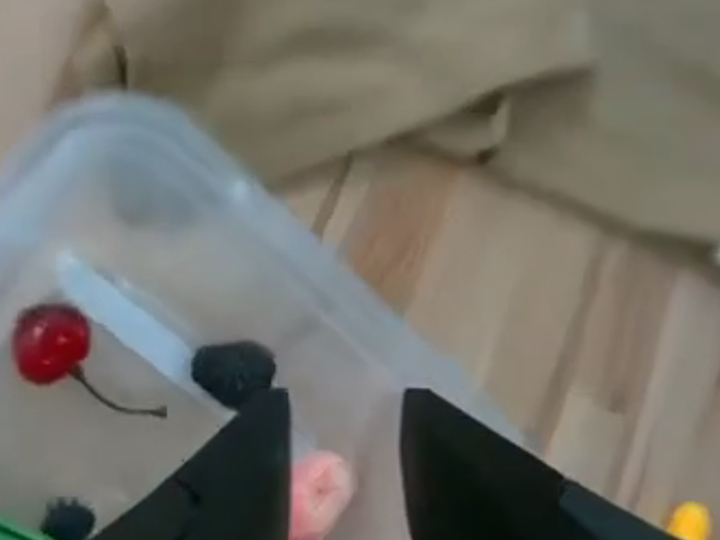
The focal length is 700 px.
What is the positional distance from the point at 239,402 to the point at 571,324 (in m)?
0.159

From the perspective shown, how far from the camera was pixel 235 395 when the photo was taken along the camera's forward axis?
0.728ft

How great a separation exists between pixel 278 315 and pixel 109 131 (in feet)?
0.274

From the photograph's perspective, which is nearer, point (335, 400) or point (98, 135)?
point (98, 135)

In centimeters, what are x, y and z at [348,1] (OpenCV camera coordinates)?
(-0.5, -10.2, 27.1)

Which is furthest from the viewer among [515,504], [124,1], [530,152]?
[530,152]

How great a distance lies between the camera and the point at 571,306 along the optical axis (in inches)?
12.40

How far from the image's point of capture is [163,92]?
0.768 ft

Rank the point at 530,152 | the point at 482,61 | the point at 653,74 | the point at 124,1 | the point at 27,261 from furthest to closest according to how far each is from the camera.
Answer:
the point at 653,74 > the point at 530,152 > the point at 482,61 > the point at 124,1 > the point at 27,261

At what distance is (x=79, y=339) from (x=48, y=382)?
0.055ft

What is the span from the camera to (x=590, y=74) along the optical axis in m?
0.332

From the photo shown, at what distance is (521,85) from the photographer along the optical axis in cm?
30.1

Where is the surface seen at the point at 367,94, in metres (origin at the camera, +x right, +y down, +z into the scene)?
(0.002, -0.066, 0.269)

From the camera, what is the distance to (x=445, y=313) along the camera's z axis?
282 millimetres

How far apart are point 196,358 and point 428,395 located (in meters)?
0.132

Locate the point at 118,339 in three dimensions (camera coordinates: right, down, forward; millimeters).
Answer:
(-77, 22, 217)

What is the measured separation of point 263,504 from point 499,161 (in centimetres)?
25.1

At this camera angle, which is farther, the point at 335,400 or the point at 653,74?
the point at 653,74

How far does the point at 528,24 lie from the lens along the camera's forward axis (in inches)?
11.68

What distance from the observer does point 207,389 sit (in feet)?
0.732

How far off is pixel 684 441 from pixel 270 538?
320 mm

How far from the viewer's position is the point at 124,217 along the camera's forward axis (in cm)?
22.3

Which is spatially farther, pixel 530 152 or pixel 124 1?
pixel 530 152
